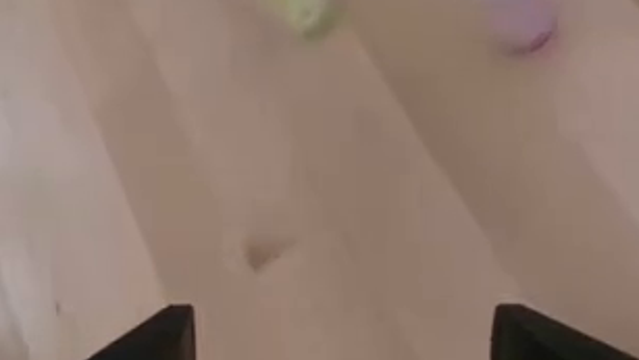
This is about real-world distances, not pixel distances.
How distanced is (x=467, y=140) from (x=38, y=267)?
23.8 cm

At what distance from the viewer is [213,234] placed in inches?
12.40

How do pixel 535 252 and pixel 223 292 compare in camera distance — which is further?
pixel 223 292

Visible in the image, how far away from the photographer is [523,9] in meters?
0.241

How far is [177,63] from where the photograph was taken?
0.349 m

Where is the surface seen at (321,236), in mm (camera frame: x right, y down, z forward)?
(1, 25, 292)

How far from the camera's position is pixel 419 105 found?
0.287 meters

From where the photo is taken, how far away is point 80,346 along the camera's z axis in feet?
1.094

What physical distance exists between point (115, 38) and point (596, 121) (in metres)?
0.252

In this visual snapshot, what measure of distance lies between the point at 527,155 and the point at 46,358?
0.845 ft

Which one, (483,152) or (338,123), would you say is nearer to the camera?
(483,152)

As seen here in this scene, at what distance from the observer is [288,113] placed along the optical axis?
31.4 centimetres

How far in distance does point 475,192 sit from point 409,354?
0.227 ft

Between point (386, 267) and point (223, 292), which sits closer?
point (386, 267)

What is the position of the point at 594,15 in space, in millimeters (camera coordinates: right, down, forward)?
(105, -63, 267)

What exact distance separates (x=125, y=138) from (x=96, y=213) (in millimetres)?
42

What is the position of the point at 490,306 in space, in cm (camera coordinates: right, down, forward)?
(6.4, 4.8, 25.6)

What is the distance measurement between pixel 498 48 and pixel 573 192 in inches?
2.62

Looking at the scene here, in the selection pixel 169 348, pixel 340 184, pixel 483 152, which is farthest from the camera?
pixel 340 184

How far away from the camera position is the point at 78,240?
35.1cm

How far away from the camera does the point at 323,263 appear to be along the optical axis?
28.8 cm

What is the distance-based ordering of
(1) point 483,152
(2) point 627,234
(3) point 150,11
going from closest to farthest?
(2) point 627,234, (1) point 483,152, (3) point 150,11

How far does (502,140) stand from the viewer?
0.269m
